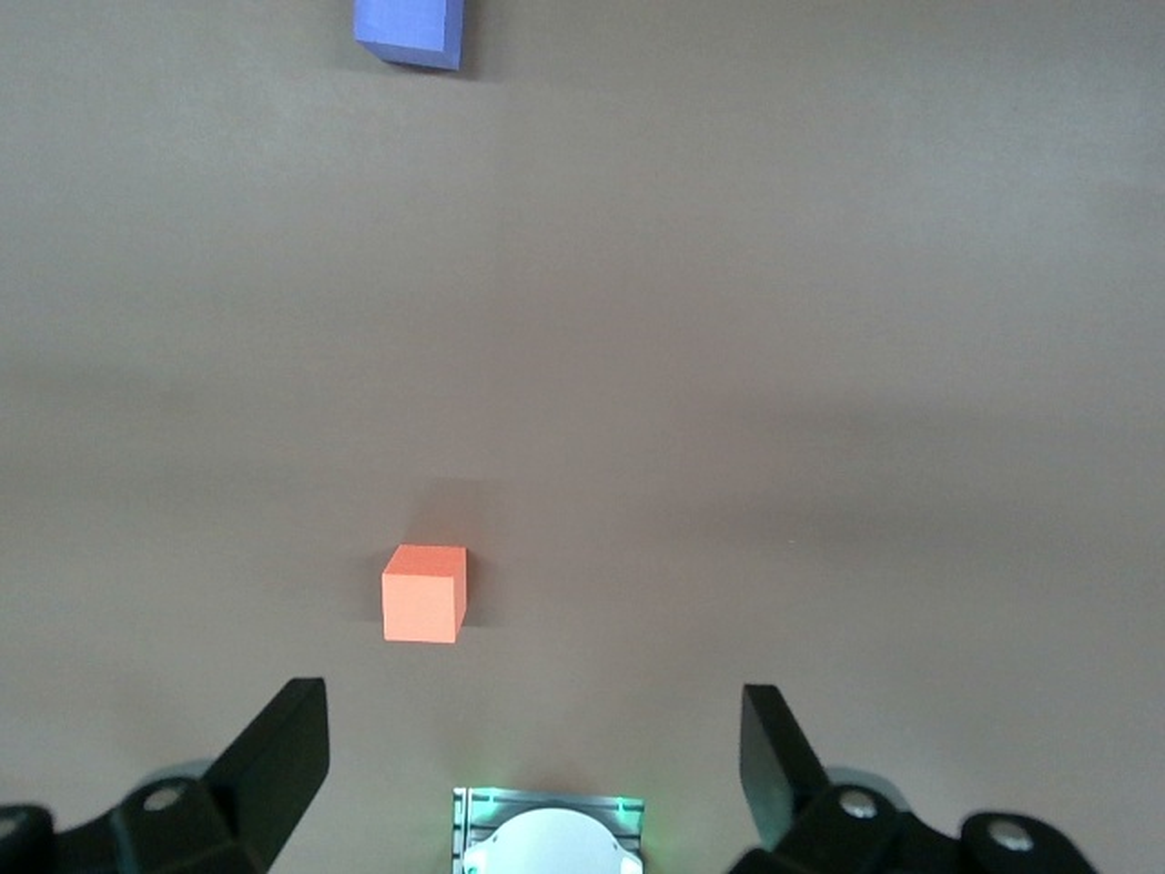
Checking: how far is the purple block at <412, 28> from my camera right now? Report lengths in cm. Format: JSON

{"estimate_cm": 46}

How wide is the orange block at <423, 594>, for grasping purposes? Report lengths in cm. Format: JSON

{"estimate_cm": 7}

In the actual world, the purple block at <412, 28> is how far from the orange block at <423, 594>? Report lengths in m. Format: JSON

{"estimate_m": 0.42}

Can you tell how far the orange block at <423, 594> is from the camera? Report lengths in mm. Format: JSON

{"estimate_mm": 588}

